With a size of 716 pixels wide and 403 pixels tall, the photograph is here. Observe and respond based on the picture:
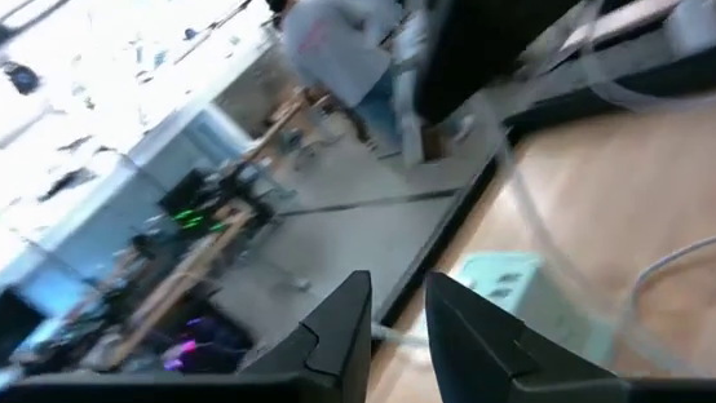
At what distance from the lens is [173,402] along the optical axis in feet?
0.110

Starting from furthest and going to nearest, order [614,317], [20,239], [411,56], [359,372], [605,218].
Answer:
[20,239] > [605,218] > [614,317] > [411,56] > [359,372]

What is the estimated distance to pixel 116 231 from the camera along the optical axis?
3.729m

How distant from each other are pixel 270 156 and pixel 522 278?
481.1 cm

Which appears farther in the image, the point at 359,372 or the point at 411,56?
the point at 411,56

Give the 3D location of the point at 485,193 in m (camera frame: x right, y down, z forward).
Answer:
(0.162, -0.010, 0.531)

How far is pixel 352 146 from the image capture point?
16.877 ft

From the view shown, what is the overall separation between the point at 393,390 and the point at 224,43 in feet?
15.413

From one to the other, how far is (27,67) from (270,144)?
227.8cm

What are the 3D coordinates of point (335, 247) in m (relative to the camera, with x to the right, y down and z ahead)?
(-0.180, 0.370, 3.362)

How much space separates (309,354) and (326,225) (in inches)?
152.55

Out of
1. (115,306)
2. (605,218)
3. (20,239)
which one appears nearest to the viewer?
(605,218)

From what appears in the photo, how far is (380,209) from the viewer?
3.280m

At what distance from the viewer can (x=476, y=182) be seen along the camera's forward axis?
534mm

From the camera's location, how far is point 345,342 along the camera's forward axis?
0.064 meters

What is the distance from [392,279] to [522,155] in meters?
1.940

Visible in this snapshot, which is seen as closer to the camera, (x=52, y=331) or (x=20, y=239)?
(x=52, y=331)

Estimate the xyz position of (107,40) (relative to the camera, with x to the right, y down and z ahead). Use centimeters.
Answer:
(-232.4, -149.4, 393.3)

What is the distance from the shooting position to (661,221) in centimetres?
31.6

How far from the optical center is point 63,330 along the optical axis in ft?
9.921

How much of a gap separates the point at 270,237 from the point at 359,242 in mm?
1982

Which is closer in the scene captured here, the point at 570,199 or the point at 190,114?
the point at 570,199

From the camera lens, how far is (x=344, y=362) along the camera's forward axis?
0.059 meters
